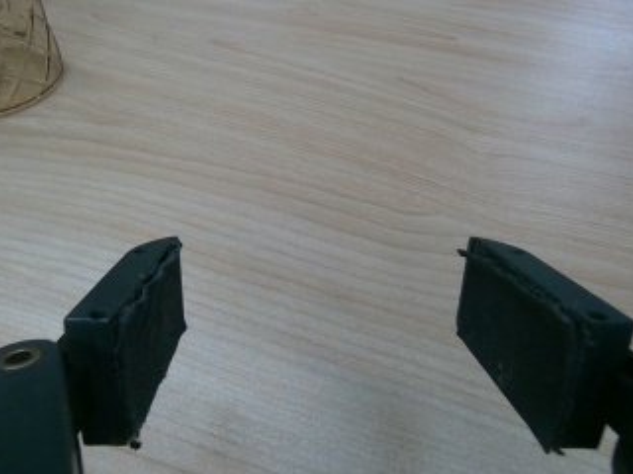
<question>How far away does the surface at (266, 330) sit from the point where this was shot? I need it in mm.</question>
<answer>That's 149 millimeters.</answer>
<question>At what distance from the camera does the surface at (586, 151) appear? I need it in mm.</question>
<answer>It's about 218 millimeters away.</answer>
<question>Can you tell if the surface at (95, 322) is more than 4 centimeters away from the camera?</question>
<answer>yes</answer>
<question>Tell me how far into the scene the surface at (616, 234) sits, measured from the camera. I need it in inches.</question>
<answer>About 7.4 inches from the camera.</answer>
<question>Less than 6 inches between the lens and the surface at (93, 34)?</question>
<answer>no</answer>
